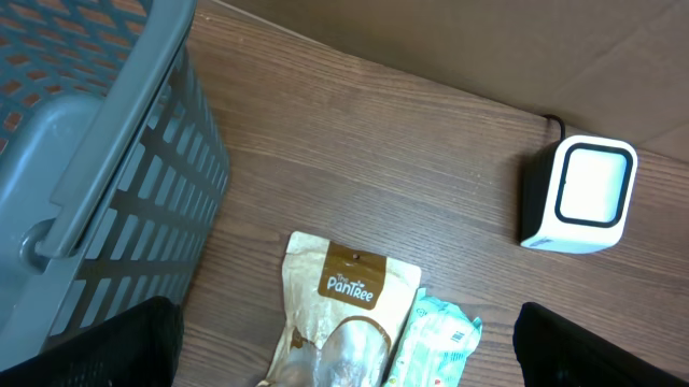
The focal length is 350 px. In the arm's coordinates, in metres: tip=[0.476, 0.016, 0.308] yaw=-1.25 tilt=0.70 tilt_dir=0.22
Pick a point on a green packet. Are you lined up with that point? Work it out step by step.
Green packet: at (441, 337)
Spot straight below the gripper: (321, 290)
Offset right in the picture ≈ 0.131 m
Offset up in the picture ≈ -0.049 m
Picture right, in the arm's axes = (cos(yaw), sin(yaw)) = (cos(-1.25), sin(-1.25)) = (0.315, -0.949)
Picture up, in the arm's axes = (-sin(yaw), cos(yaw)) = (0.949, 0.315)
Move = offset right · picture right + offset up · picture up = 0.131 · (0.315, -0.949) + (-0.049) · (0.949, 0.315) = (-0.005, -0.140) m
New position = tip + move = (0.476, 0.016) + (-0.005, -0.140) = (0.471, -0.124) m
Length of the move = √((-0.005)² + (-0.140)²) = 0.140 m
Lined up (within 0.02 m)? 0.140 ≥ 0.02, so no
